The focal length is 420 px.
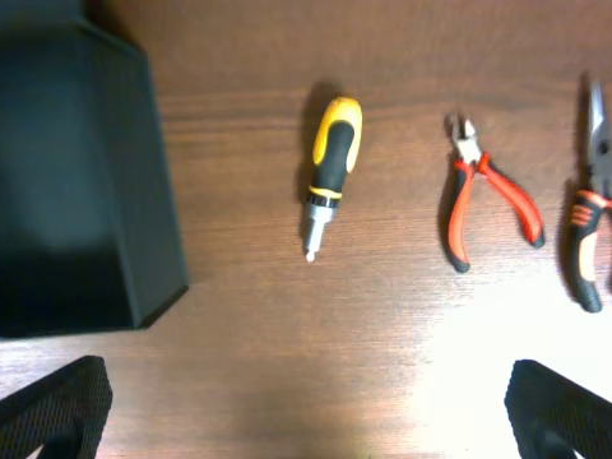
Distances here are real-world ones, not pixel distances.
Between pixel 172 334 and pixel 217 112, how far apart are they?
0.18 metres

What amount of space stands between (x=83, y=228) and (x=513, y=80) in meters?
0.35

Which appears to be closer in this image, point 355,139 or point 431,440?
point 355,139

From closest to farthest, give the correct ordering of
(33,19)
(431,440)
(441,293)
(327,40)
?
(33,19) < (327,40) < (441,293) < (431,440)

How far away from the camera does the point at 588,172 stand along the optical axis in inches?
11.70

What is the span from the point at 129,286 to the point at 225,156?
11.8 cm

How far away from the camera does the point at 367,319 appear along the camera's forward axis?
13.08 inches

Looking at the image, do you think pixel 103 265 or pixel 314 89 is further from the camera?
pixel 103 265

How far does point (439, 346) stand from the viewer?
1.091 feet

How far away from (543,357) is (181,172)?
322 mm

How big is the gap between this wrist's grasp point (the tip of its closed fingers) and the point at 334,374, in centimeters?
26.4

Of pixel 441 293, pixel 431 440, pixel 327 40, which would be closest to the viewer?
pixel 327 40

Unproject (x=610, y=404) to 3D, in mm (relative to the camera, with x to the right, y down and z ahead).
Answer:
(52, 30, 70)

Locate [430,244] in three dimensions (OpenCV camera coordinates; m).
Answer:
(0.095, 0.011, 0.317)

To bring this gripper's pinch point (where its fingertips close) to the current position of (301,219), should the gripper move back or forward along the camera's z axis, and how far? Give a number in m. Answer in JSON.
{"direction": "forward", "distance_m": 0.226}

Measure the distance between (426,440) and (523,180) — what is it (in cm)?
22.8

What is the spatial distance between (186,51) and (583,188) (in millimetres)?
309

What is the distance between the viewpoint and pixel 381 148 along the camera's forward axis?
306mm

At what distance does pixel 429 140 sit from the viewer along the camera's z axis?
303 millimetres

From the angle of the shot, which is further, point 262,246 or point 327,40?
point 262,246

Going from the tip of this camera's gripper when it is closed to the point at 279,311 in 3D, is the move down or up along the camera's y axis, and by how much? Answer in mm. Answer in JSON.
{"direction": "down", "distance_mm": 32}

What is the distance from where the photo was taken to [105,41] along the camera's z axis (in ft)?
0.83

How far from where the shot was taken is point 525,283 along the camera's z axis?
0.32 m

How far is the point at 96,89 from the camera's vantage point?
0.24m

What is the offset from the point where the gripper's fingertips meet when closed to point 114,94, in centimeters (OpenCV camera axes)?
(-12.0, -11.8, 16.2)

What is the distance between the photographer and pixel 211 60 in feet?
0.99

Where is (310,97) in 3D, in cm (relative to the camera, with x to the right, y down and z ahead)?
(0.3, -9.7, 30.3)
